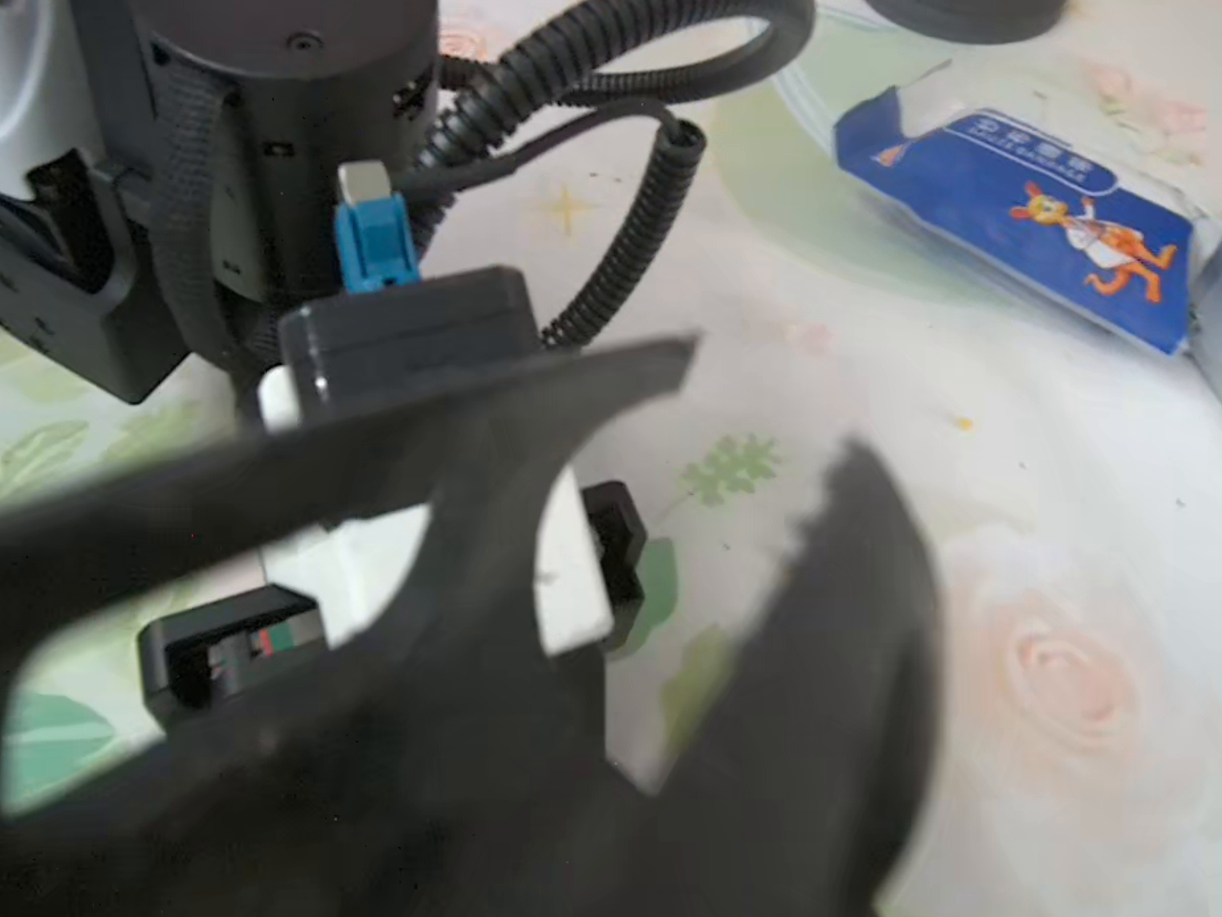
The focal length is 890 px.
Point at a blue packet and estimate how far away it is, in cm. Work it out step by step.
Pixel: (989, 181)
Edge pixels: (857, 105), (1188, 295)
Size in the image = sqrt((1188 - 857)^2 + (295 - 105)^2) = 382 px
Real size: about 13.6 cm
Distance = focal length * real size / size in the image = 890 * 13.6 / 382 = 31.7 cm
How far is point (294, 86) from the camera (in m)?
0.17
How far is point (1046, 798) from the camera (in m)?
0.23
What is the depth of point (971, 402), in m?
0.32
